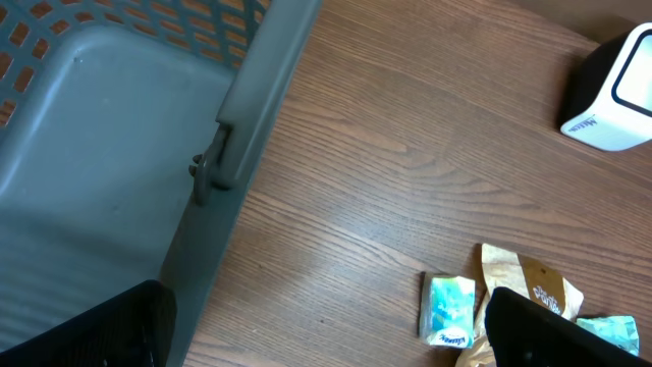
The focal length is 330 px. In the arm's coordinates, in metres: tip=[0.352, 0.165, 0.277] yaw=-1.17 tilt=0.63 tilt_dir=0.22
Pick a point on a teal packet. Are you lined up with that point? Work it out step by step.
Teal packet: pixel (446, 292)
Spot straight below the gripper: (294, 253)
Offset right in the picture ~ 0.164 m
Offset up in the picture ~ -0.039 m
Picture right, in the arm's axes = (cos(yaw), sin(yaw)) = (cos(-1.17), sin(-1.17)) = (0.390, -0.921)
Picture up, in the arm's axes = (-sin(yaw), cos(yaw)) = (0.921, 0.390)
Move = offset right * picture right + offset up * picture up = 0.164 * (0.390, -0.921) + (-0.039) * (0.921, 0.390) = (0.028, -0.166) m
New position = tip + move = (0.352, 0.165) + (0.028, -0.166) = (0.380, -0.001) m
Length of the move = sqrt(0.028**2 + (-0.166)**2) = 0.168 m
Lined up (within 0.02 m)? 0.168 >= 0.02, so no
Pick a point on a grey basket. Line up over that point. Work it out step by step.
Grey basket: pixel (125, 70)
Spot straight below the gripper: (294, 253)
Offset right in the picture ~ -0.184 m
Offset up in the picture ~ 0.190 m
Picture right, in the arm's axes = (cos(yaw), sin(yaw)) = (cos(-1.17), sin(-1.17)) = (0.390, -0.921)
Picture up, in the arm's axes = (-sin(yaw), cos(yaw)) = (0.921, 0.390)
Move = offset right * picture right + offset up * picture up = -0.184 * (0.390, -0.921) + 0.190 * (0.921, 0.390) = (0.103, 0.244) m
New position = tip + move = (0.352, 0.165) + (0.103, 0.244) = (0.455, 0.409) m
Length of the move = sqrt(0.103**2 + 0.244**2) = 0.265 m
Lined up already (within 0.02 m)? 0.265 >= 0.02, so no
